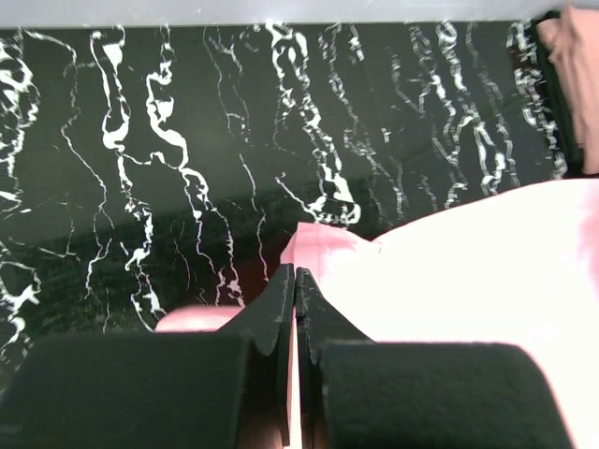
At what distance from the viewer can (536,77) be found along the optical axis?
486 mm

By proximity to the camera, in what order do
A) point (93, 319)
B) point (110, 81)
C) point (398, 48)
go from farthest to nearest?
point (398, 48)
point (110, 81)
point (93, 319)

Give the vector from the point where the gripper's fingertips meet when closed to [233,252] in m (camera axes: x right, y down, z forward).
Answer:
(-0.057, 0.002, 0.169)

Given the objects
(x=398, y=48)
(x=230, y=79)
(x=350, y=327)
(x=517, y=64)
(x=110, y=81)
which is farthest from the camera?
(x=517, y=64)

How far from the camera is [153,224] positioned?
0.983ft

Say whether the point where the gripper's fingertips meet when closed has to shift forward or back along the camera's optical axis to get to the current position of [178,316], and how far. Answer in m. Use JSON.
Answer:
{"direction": "forward", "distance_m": 0.144}

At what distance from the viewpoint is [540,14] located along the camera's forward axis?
1.615 feet

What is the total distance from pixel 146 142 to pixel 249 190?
9.5cm

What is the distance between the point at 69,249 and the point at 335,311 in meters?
0.260

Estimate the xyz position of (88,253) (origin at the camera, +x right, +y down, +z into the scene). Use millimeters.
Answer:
(-165, 19, 281)

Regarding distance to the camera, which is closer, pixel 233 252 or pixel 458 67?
pixel 233 252

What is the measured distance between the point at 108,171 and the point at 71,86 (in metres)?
0.076

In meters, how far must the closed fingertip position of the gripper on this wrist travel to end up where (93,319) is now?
0.206

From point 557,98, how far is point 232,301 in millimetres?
498

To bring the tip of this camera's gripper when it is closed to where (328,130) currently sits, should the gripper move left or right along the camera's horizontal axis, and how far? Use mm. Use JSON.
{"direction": "right", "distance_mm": 30}

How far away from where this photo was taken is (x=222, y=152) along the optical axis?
1.076 ft

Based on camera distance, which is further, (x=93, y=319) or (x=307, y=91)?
(x=307, y=91)

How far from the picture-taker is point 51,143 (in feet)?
0.930

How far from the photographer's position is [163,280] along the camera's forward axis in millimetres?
295

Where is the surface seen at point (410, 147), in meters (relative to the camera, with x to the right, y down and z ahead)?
(0.120, -0.088, 0.398)

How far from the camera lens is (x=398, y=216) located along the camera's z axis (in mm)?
379

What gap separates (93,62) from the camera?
302 mm

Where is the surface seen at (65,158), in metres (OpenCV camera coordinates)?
(-0.186, -0.055, 0.285)

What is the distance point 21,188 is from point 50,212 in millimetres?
26

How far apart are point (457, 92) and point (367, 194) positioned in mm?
187

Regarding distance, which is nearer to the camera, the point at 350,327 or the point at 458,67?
the point at 350,327

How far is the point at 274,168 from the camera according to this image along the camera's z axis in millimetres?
342
